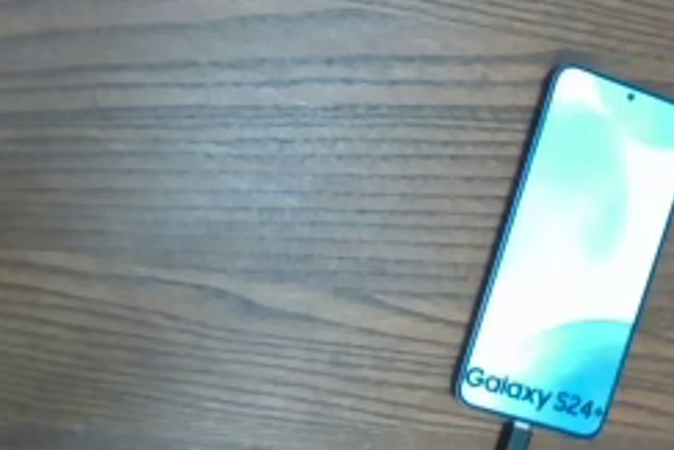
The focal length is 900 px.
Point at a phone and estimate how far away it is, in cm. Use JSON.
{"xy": [614, 139], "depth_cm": 39.9}
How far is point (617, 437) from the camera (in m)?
0.427
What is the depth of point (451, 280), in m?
0.402
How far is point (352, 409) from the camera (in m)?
0.401
